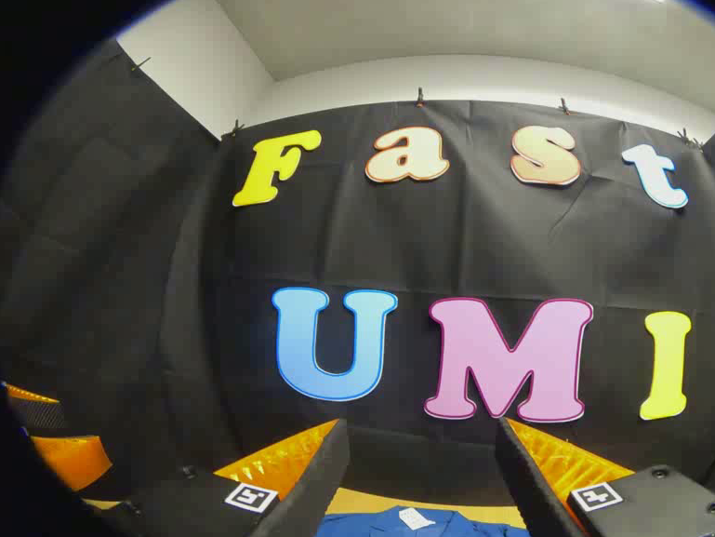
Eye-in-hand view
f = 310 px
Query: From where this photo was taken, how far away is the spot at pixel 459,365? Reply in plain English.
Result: Measured from the camera, the spot at pixel 459,365 is 55.6 cm away.
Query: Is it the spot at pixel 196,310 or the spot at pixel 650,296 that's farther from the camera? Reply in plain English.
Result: For the spot at pixel 196,310 versus the spot at pixel 650,296, the deeper object is the spot at pixel 196,310.
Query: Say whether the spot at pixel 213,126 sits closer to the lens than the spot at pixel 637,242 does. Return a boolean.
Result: False
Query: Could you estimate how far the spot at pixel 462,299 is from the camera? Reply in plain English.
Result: The z-distance from the camera to the spot at pixel 462,299 is 59.9 cm.
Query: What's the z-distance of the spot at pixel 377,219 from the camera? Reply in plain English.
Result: From the viewpoint of this photo, the spot at pixel 377,219 is 73.8 cm away.
